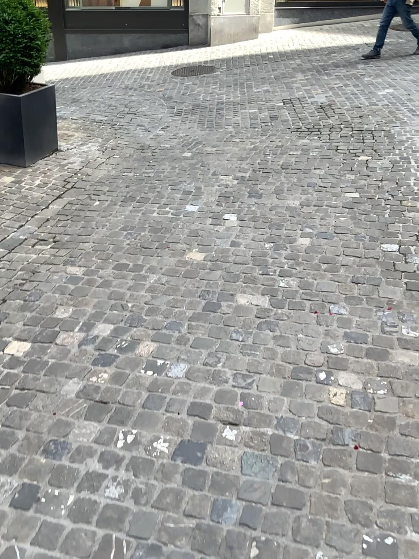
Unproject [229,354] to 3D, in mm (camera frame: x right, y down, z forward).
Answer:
(88, 330, 2426)

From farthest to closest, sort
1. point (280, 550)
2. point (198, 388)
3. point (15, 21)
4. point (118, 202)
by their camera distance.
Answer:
point (15, 21)
point (118, 202)
point (198, 388)
point (280, 550)

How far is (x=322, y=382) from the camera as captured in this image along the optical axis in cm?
224

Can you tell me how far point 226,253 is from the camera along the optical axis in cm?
329

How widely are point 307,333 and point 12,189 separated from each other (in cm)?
289

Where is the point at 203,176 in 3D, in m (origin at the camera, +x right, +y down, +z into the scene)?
(-0.05, -0.86, 4.56)

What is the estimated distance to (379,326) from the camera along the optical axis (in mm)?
2569

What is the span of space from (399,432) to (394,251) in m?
1.47

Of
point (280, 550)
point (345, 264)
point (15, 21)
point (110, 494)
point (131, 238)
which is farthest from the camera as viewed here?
point (15, 21)

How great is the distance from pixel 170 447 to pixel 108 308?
1025mm

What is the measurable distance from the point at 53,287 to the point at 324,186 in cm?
225

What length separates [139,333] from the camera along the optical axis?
2587mm

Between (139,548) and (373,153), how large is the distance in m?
4.14

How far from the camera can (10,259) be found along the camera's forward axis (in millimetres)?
3346

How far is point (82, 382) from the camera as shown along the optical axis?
2.28 meters

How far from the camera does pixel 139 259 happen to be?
3.27m

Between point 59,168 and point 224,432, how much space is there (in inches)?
136

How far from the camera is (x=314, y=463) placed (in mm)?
1875

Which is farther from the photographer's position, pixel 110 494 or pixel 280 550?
pixel 110 494

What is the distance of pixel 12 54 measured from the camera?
441cm

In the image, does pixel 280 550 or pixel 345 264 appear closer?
pixel 280 550

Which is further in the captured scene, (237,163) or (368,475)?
(237,163)

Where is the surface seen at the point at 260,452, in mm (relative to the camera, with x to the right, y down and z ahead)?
(177, 601, 1924)
